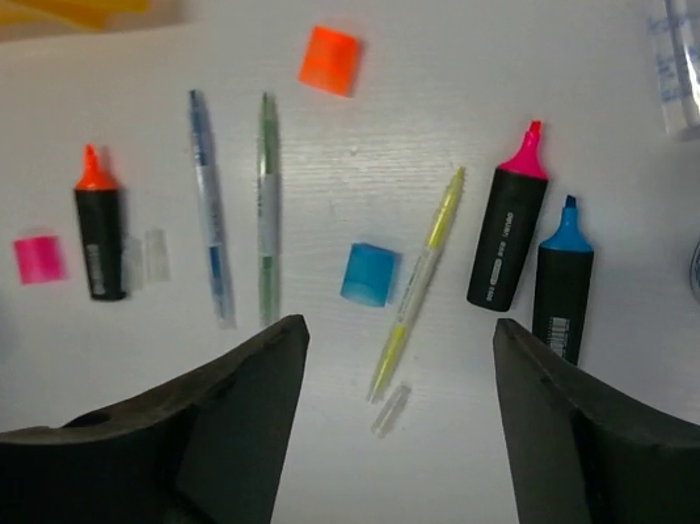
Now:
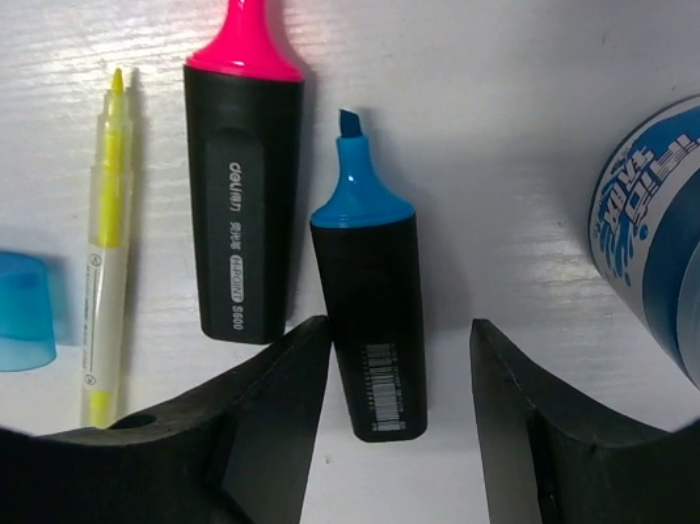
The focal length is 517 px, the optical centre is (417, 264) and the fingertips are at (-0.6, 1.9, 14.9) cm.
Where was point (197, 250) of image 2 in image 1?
[477, 255]
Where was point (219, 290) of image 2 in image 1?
[484, 277]
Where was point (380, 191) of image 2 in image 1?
[578, 237]
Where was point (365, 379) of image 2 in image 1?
[547, 337]
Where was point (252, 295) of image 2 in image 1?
[501, 282]
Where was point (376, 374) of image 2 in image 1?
[554, 336]
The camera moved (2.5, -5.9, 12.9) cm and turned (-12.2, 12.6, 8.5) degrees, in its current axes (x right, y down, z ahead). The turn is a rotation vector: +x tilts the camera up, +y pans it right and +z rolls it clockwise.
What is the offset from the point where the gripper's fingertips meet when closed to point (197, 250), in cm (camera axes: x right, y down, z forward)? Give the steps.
Same point in image 1: (477, 255)
Lens distortion: small
With the camera's turn undone = (477, 255) rotated by (12.2, -12.6, -8.5) degrees = (352, 142)
Disparity in x = 352 - 197 = 155 px
Pixels from centre = 352 - 417 = -65 px
Depth = (focal length * move right - pixels from centre * move ahead) / disparity = (517 * 2.5 - (-65) * 12.9) / 155 = (1292.5 - (-838.5)) / 155 = 2131 / 155 = 13.7 cm
Right of the camera = (x - centre x) * depth / focal length = (197 - 417) * 13.7 / 517 = -5.8 cm
Down from the camera = (y - centre y) * depth / focal length = (250 - 264) * 13.7 / 517 = -0.4 cm
From the fingertips = (right, down, depth) - fingertips = (-5.8, -0.4, 13.7) - (-0.6, 1.9, 14.9) = (-5.2, -2.3, -1.2) cm
Would closing now pinch that exact spot? no
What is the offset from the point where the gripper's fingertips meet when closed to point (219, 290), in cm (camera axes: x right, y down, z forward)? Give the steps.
Same point in image 1: (484, 277)
Lens distortion: small
With the camera's turn undone = (484, 277) rotated by (12.2, -12.6, -8.5) degrees = (363, 164)
Disparity in x = 363 - 219 = 144 px
Pixels from centre = 363 - 417 = -54 px
Depth = (focal length * move right - pixels from centre * move ahead) / disparity = (517 * 2.5 - (-54) * 12.9) / 144 = (1292.5 - (-696.6)) / 144 = 1989.1 / 144 = 13.8 cm
Right of the camera = (x - centre x) * depth / focal length = (219 - 417) * 13.8 / 517 = -5.3 cm
Down from the camera = (y - centre y) * depth / focal length = (290 - 264) * 13.8 / 517 = 0.7 cm
From the fingertips = (right, down, depth) - fingertips = (-5.3, 0.7, 13.8) - (-0.6, 1.9, 14.9) = (-4.7, -1.2, -1.1) cm
Would closing now pinch that exact spot? maybe
